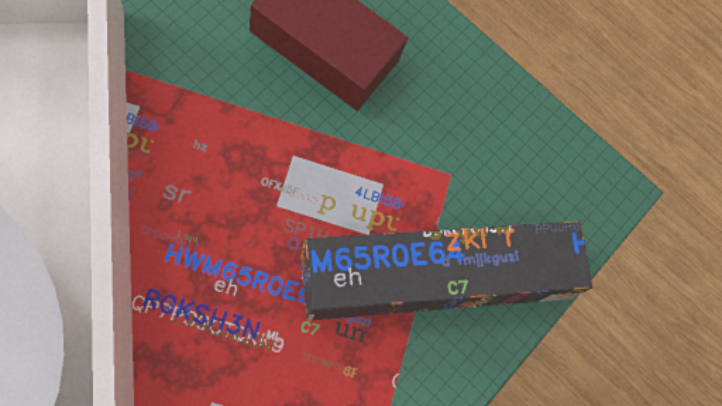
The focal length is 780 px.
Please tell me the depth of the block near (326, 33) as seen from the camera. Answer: 50.3 centimeters
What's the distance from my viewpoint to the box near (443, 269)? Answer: 46.3 centimeters
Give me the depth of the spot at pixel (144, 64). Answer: 51.5 centimeters
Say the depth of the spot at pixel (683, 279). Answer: 156.6 centimeters
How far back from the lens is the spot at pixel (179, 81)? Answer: 51.5 centimeters
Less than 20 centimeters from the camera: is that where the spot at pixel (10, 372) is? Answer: No
